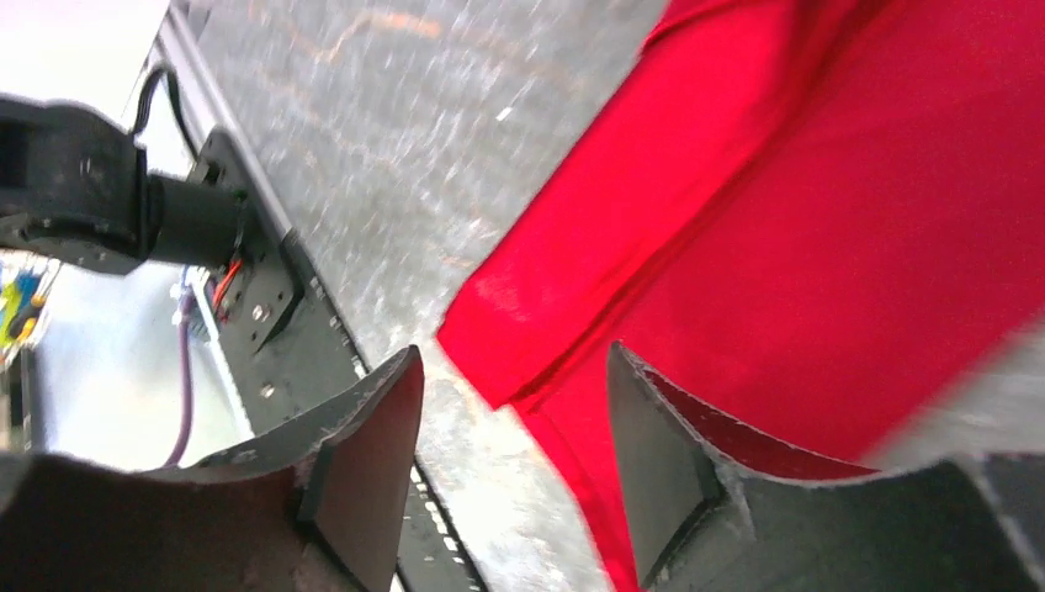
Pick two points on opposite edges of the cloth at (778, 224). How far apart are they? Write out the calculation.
Actual size ≈ 16.4 cm
Edge pixels: (647, 43), (914, 411)
Size in the image = √((914 - 647)² + (411 - 43)²) = 455 px
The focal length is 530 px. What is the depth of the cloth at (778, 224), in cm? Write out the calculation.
Distance = focal length × actual size / size in the image = 530 × 16.4 / 455 = 19.1 cm
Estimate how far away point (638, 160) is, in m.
0.216
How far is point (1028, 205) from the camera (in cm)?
15.4
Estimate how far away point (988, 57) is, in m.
0.162
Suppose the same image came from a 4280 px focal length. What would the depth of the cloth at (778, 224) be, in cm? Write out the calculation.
Distance = focal length × actual size / size in the image = 4280 × 16.4 / 455 = 154.3 cm
